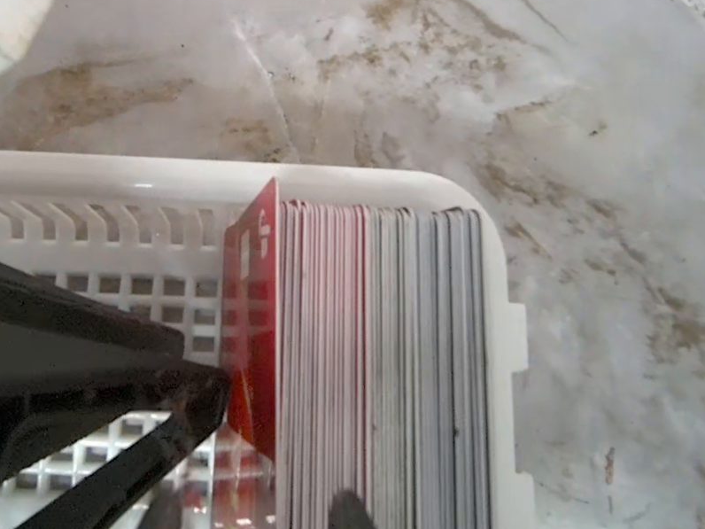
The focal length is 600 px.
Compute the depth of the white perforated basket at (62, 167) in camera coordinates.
It's 132 mm away.
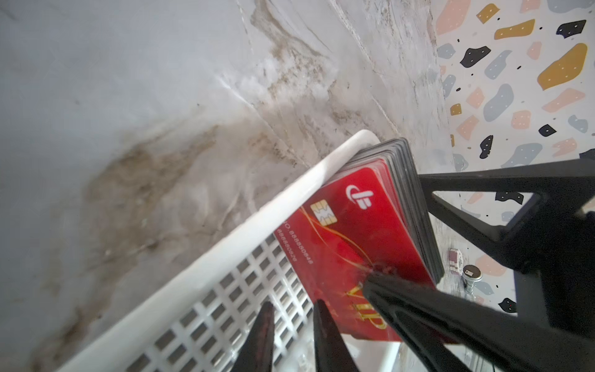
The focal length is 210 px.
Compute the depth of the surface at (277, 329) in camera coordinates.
It's 111 mm away.
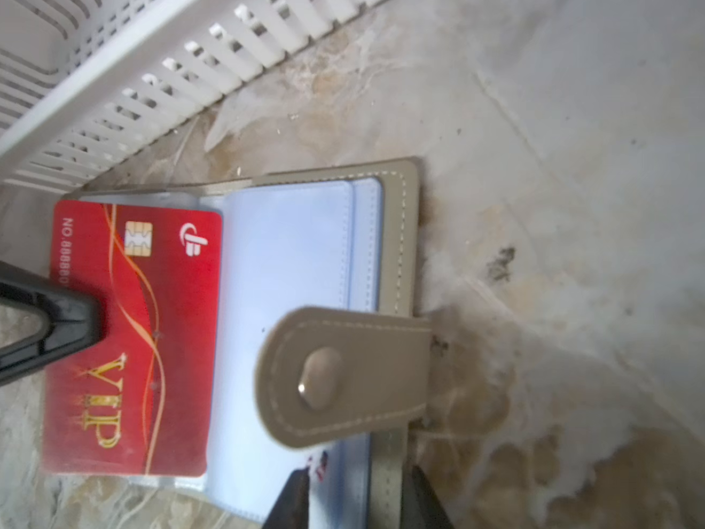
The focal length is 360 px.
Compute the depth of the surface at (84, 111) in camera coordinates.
It's 125 mm away.
